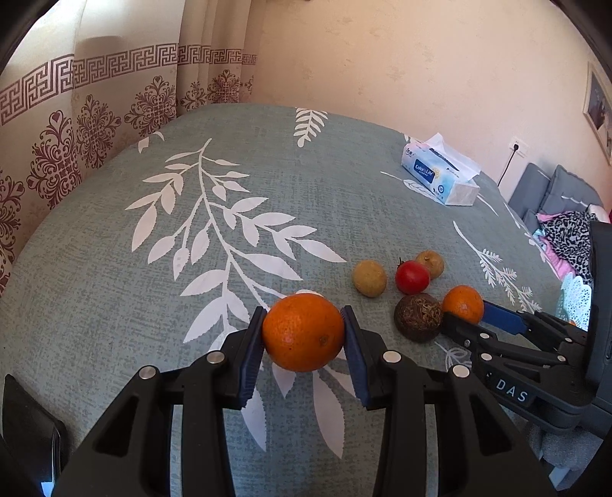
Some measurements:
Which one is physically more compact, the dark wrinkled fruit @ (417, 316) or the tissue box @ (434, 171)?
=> the dark wrinkled fruit
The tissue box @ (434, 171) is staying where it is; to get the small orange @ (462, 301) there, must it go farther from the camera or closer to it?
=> farther
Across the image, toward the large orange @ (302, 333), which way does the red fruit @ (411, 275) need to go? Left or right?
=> left
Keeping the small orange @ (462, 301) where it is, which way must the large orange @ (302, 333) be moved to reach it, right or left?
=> right
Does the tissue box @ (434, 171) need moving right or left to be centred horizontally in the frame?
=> left
